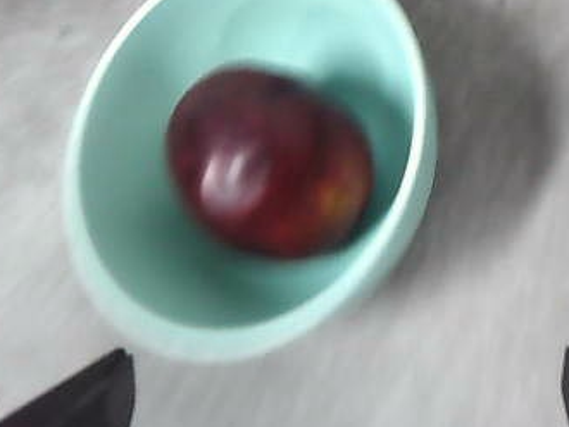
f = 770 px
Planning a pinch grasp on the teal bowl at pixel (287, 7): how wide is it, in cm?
Approx. 12.4 cm.

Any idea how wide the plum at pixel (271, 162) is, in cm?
Approx. 6.4 cm.

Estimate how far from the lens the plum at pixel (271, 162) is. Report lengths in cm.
Approx. 21.5 cm.

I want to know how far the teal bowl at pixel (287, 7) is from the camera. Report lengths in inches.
Approx. 10.4 in.

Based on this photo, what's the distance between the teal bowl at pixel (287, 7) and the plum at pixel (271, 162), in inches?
Approx. 2.8 in.

